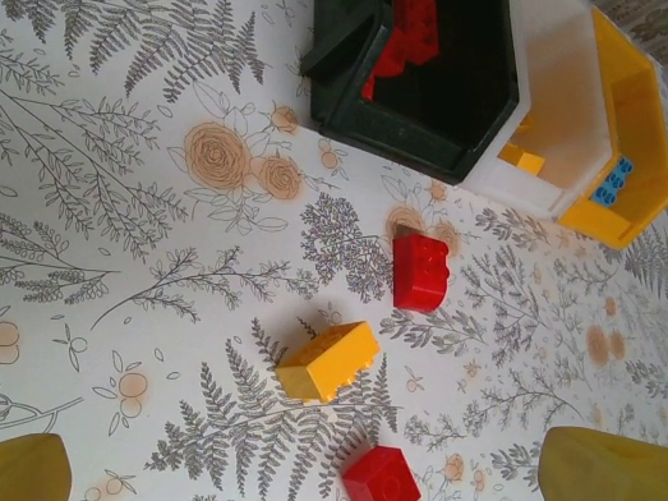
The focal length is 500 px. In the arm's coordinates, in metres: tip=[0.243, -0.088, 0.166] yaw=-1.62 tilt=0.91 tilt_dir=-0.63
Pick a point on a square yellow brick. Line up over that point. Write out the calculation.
Square yellow brick: pixel (325, 366)
Spot straight below the gripper: (102, 429)
Gap right in the picture ~ 0.099 m
Gap up in the picture ~ 0.028 m
Picture right, in the arm's axes = (cos(yaw), sin(yaw)) = (cos(-1.62), sin(-1.62)) = (-0.049, -0.999)
Picture up, in the arm's axes = (-sin(yaw), cos(yaw)) = (0.999, -0.049)
Move = gap right * picture right + gap up * picture up = 0.099 * (-0.049, -0.999) + 0.028 * (0.999, -0.049) = (0.023, -0.100) m
New position = tip + move = (0.243, -0.088) + (0.023, -0.100) = (0.266, -0.188) m
Length of the move = sqrt(0.023**2 + (-0.100)**2) = 0.103 m
Already lined up (within 0.02 m)? 0.103 >= 0.02, so no
